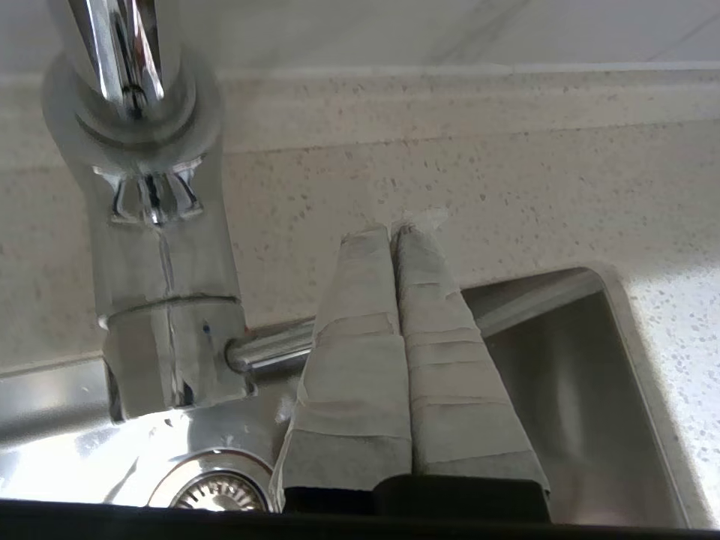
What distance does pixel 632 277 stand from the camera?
30.6 centimetres

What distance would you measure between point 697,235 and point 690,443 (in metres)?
0.139

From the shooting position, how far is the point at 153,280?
6.00 inches

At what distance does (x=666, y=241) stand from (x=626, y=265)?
0.136 feet

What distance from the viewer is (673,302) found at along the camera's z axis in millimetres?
310

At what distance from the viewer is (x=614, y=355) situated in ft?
1.032

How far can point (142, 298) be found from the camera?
0.495ft

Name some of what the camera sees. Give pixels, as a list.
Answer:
- thin straight chrome side lever (268, 351)

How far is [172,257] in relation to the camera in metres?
0.155

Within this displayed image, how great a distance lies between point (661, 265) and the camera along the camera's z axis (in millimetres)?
316

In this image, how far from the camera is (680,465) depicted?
0.936 ft

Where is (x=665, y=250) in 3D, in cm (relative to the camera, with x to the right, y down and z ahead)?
(20.0, -1.3, 32.1)

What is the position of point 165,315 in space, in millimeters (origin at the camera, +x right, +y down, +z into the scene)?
(-62, 14, 151)
